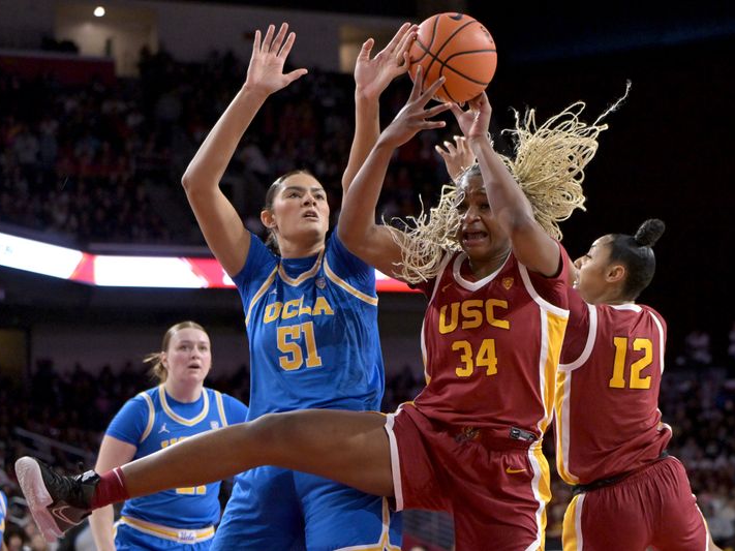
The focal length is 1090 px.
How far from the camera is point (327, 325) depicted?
419cm

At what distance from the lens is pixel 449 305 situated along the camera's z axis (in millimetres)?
3907

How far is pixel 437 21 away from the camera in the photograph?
4403 mm

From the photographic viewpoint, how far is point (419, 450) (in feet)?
12.2

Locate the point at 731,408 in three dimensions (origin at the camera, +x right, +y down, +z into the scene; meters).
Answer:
(5.72, 2.10, 17.01)

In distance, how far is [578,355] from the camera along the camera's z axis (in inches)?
193

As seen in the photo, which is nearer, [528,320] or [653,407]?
[528,320]

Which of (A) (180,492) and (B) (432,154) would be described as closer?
(A) (180,492)

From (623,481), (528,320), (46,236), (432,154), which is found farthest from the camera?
(432,154)

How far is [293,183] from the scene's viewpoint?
4465 millimetres

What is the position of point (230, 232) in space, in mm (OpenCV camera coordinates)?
(-554, -175, 4382)

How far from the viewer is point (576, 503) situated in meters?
4.96

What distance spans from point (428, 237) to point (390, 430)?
83 centimetres

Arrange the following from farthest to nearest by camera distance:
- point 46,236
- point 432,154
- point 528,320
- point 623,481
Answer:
point 432,154 → point 46,236 → point 623,481 → point 528,320

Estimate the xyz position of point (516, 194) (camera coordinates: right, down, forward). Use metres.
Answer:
(0.51, -0.28, 3.75)

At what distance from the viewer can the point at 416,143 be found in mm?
21552

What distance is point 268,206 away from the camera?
463cm

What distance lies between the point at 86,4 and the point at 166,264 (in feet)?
30.9

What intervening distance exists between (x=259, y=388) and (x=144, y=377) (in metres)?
14.7

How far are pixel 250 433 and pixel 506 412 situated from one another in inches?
34.3

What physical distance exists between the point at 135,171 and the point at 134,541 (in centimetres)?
1419

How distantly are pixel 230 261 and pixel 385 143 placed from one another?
976 millimetres
